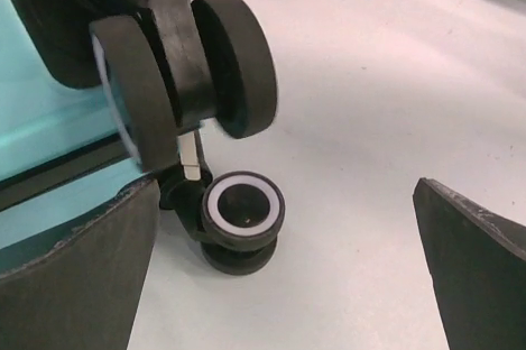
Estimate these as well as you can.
Tell the distance of the fingers tips to the small wheel @ (234, 263).

roughly 5.9 inches

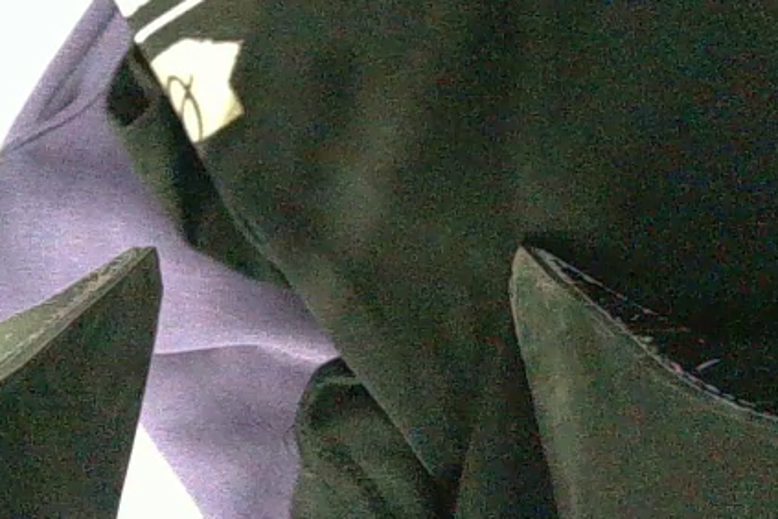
Tell the distance of the fingers tips to the purple garment @ (57, 205).

roughly 3.2 inches

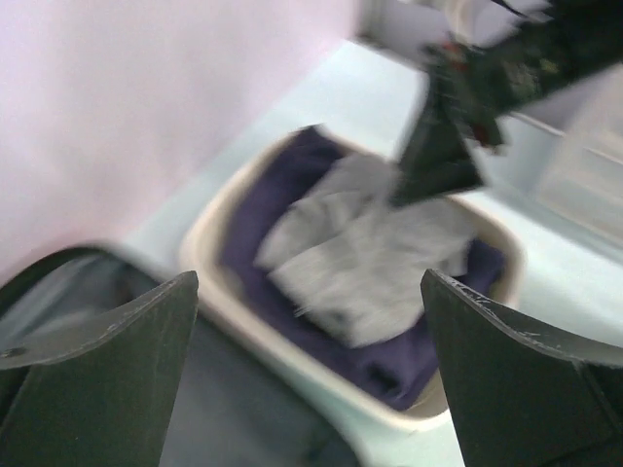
Tell the distance of the fingers tips to the purple garment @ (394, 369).

roughly 9.6 inches

